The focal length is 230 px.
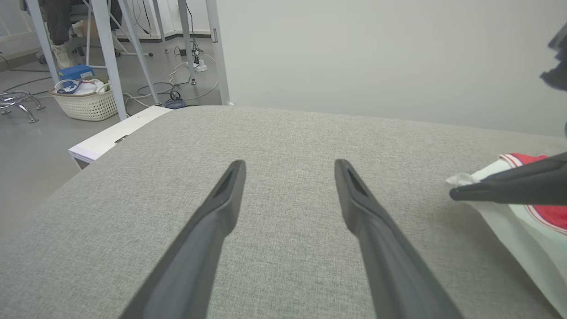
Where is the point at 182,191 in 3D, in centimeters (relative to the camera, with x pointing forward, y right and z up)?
(24.8, -11.3, -3.6)

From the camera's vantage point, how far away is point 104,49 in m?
0.816

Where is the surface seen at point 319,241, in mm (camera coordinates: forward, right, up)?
(199, 32, -73)

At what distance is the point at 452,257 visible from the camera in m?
0.186

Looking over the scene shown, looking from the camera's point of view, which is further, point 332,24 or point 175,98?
point 175,98

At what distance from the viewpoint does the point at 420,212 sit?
0.221 metres

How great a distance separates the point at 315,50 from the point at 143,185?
50.4 cm

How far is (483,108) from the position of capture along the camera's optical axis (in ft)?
1.878

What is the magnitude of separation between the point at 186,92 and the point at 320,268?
1522 millimetres

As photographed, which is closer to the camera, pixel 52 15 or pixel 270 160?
pixel 270 160

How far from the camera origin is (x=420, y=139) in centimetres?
32.9

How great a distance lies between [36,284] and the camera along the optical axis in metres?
0.172

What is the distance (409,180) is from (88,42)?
8.426 feet

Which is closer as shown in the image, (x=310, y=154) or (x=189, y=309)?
(x=189, y=309)

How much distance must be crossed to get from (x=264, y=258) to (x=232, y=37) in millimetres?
588

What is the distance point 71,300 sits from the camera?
0.164 metres

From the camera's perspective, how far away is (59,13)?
1.521 metres

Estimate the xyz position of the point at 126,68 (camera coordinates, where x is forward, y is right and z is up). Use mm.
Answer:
(1858, -1368, 795)

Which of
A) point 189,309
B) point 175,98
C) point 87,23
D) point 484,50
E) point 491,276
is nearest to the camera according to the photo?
point 189,309

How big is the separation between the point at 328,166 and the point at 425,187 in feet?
0.353

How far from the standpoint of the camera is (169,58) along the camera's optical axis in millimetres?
2034

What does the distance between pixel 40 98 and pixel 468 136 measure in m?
2.244

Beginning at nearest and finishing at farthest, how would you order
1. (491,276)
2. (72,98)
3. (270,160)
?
(491,276)
(270,160)
(72,98)
